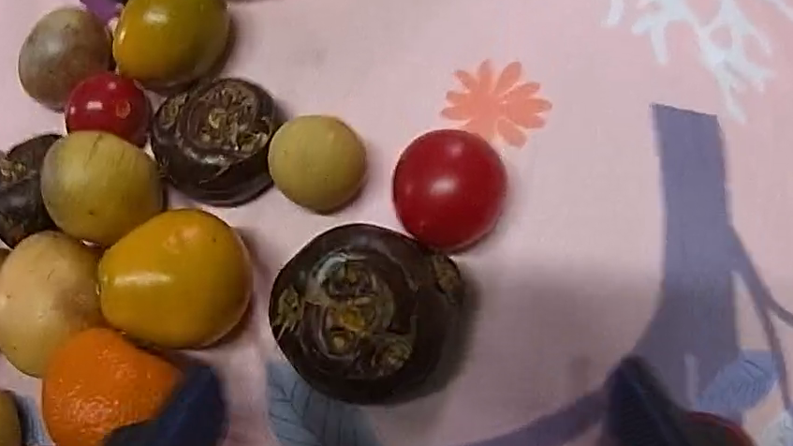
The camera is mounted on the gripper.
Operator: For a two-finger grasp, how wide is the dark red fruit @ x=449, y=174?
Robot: approximately 2.9cm
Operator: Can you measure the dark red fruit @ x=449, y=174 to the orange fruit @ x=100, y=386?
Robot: approximately 10.1cm
